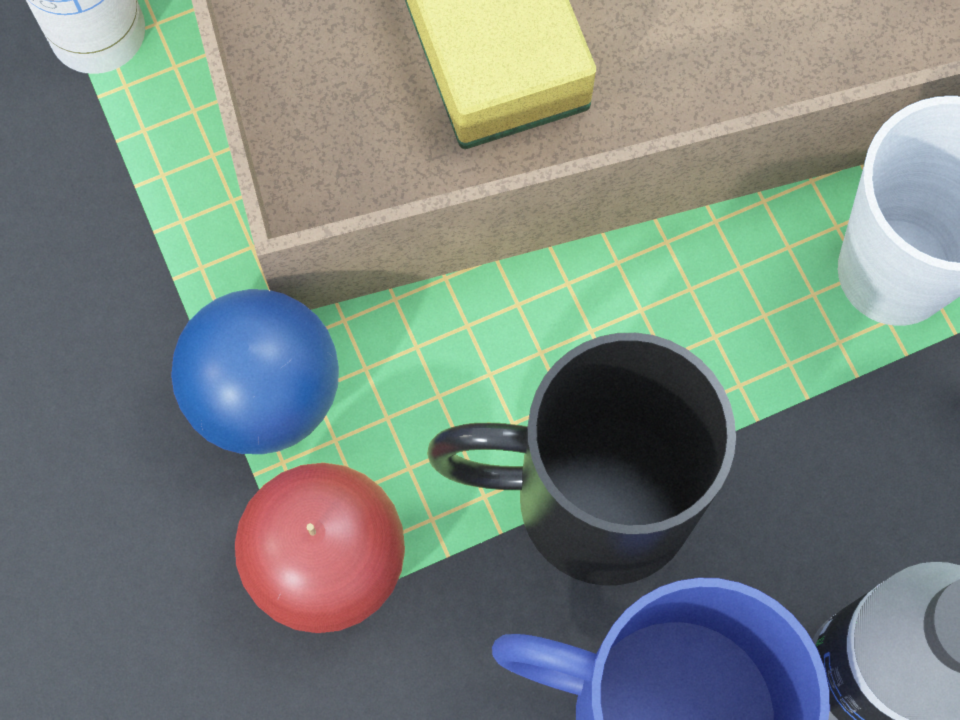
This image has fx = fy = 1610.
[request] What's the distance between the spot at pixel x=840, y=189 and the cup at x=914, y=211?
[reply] 3.5 centimetres
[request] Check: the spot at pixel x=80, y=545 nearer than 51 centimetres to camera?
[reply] nope
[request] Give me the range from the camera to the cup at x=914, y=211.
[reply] 69.1 centimetres
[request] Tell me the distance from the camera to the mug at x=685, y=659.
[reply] 64.6 centimetres
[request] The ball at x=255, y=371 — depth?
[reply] 61.7 centimetres
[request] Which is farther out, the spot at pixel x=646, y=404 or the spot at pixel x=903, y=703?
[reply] the spot at pixel x=646, y=404
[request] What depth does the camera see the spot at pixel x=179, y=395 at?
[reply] 63.4 centimetres
